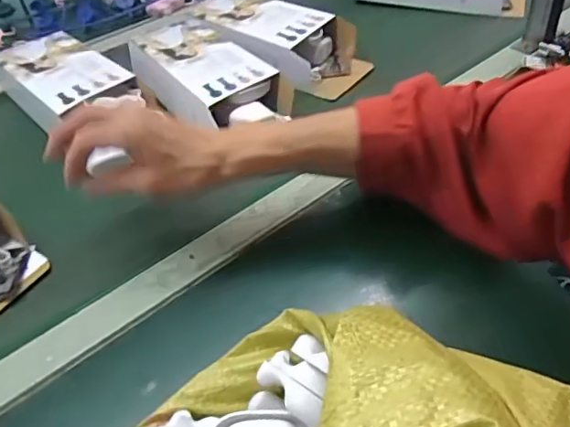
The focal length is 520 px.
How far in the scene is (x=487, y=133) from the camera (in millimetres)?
370

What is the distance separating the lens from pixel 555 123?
31.1 cm

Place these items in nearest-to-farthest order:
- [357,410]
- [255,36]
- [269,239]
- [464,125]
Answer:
[357,410] < [464,125] < [269,239] < [255,36]

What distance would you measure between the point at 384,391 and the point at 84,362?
274mm

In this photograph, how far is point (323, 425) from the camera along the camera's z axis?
0.703 feet

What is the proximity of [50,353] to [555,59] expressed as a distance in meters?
0.629

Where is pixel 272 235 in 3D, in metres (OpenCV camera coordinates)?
(-0.011, 0.020, 0.471)

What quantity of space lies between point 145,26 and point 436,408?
29.11 inches

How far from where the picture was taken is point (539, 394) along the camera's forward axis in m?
0.222

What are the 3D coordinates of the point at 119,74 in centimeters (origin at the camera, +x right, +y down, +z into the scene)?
(-18.7, -15.8, 59.8)

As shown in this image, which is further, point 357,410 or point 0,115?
point 0,115

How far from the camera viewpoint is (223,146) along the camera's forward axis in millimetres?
409

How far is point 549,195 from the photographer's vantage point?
32.0 centimetres

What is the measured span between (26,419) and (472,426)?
322mm

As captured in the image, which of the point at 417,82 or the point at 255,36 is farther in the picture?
the point at 255,36

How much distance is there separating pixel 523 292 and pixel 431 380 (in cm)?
25.4

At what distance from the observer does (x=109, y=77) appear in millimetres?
594

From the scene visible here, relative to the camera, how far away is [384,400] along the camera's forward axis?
20.9 centimetres

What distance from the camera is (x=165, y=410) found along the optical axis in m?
0.342

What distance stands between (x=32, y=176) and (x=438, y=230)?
1.852 feet

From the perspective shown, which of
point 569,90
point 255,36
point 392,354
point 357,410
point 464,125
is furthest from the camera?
point 255,36

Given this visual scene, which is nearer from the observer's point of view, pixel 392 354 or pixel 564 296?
pixel 392 354

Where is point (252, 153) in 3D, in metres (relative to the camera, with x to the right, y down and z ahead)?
(-0.025, -0.048, 0.410)
